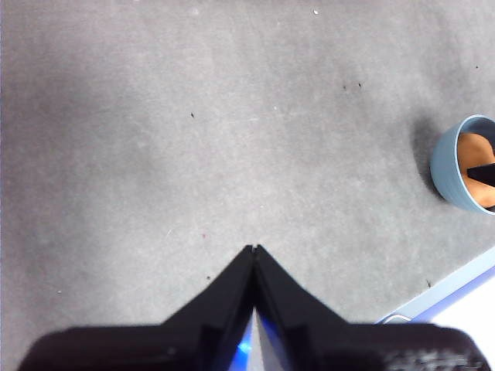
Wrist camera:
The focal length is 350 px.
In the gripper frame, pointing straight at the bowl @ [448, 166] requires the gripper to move down.
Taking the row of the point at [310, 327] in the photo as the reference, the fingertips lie above it.
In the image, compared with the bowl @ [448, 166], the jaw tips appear lower.
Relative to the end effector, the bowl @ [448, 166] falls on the right.
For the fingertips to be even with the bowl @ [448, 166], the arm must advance 11 inches.
